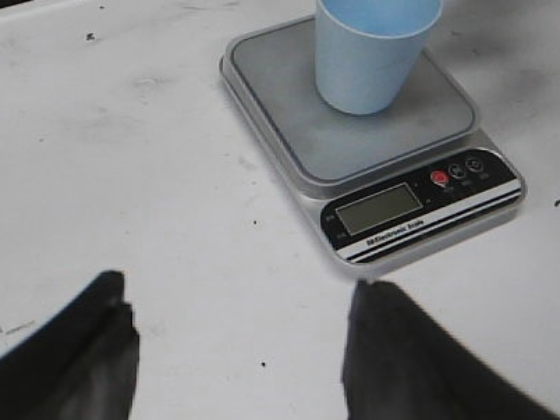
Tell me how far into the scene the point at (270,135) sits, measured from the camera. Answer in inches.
~17.8 in

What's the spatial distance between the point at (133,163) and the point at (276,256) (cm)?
~12.2 cm

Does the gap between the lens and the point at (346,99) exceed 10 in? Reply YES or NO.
YES

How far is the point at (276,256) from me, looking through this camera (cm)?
~43.7 cm

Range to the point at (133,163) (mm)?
~469 mm

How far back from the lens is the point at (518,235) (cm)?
~46.2 cm

